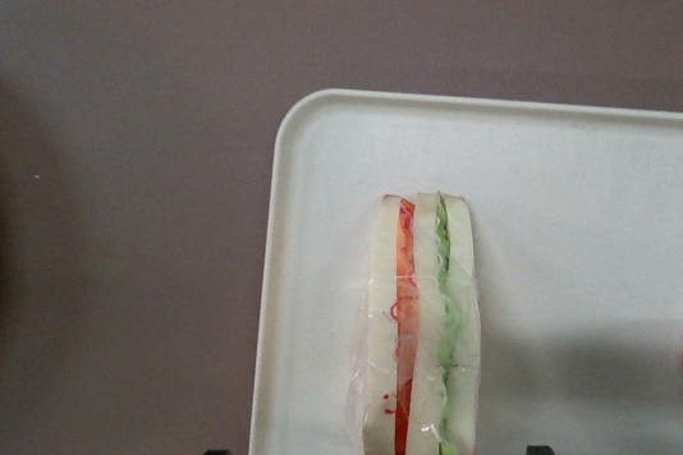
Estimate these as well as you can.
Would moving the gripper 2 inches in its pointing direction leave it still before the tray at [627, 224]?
Yes.
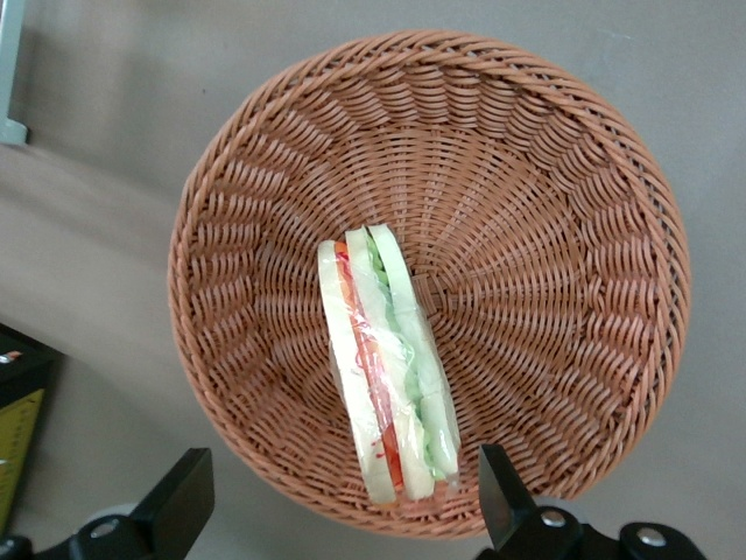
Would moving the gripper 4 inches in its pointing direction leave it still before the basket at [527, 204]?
Yes.
